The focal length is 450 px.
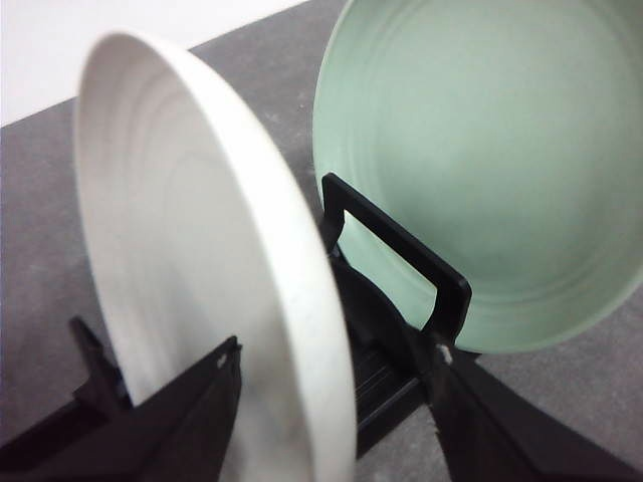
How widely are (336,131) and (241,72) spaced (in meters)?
0.260

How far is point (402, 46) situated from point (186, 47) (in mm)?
385

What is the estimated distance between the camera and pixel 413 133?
0.871 feet

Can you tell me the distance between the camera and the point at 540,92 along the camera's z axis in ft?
0.682

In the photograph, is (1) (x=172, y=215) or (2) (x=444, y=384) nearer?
(2) (x=444, y=384)

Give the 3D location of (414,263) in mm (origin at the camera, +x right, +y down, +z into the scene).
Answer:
(40, 12, 226)

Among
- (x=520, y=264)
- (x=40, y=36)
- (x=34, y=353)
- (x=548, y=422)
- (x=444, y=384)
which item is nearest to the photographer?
(x=548, y=422)

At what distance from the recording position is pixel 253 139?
0.331ft

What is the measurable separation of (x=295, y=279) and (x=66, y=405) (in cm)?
23.0

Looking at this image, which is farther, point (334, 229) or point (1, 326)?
point (1, 326)

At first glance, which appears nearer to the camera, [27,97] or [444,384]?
[444,384]

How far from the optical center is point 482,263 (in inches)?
9.52

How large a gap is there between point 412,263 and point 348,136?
0.103m

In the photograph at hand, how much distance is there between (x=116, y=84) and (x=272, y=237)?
5.08 inches

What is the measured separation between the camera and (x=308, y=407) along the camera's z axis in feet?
0.306

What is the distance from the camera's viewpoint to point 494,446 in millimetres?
85

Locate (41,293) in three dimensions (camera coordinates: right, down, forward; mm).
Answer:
(-206, 37, 322)

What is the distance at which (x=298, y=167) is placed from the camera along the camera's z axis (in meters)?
0.384

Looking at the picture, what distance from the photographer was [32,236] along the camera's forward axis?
14.29 inches

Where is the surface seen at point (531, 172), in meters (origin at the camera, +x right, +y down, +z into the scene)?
(0.093, -0.032, 0.217)

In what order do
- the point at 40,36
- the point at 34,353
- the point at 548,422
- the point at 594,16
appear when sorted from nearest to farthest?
the point at 548,422, the point at 594,16, the point at 34,353, the point at 40,36

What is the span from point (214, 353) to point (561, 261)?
0.164m

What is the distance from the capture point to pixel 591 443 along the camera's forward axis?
0.078 metres
